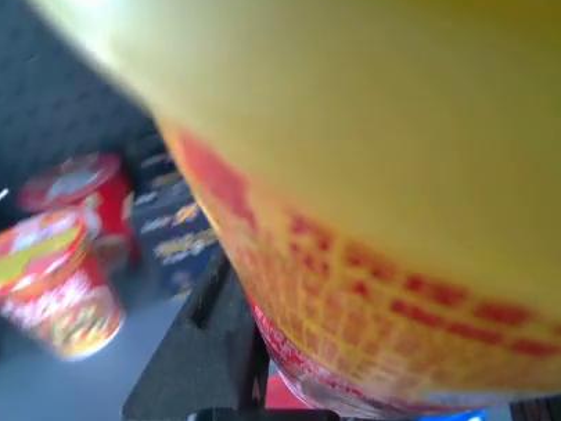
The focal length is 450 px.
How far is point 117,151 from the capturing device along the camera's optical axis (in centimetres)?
53.7

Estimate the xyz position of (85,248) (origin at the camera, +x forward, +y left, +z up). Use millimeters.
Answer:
(389, 155, -31)

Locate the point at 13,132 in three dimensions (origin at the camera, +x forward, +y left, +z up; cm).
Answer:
(49.7, 26.6, 7.9)

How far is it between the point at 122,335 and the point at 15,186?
0.699 ft

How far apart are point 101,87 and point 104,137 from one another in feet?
0.18

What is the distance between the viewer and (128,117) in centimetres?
52.3

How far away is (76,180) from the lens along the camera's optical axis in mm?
474

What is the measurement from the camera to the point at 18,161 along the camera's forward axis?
0.51 meters

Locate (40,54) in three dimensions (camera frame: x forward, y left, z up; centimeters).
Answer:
(46.8, 22.6, 14.9)

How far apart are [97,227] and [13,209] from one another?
0.393ft

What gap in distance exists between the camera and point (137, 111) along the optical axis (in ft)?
1.71

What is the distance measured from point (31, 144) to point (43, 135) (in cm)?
1.6

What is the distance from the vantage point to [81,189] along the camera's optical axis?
45.9 centimetres

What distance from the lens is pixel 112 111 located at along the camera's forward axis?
1.689ft

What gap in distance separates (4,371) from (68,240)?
0.480 ft

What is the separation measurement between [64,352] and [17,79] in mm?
263

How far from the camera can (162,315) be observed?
44.2 cm

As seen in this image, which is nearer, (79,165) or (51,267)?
(51,267)

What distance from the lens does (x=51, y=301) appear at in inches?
14.80
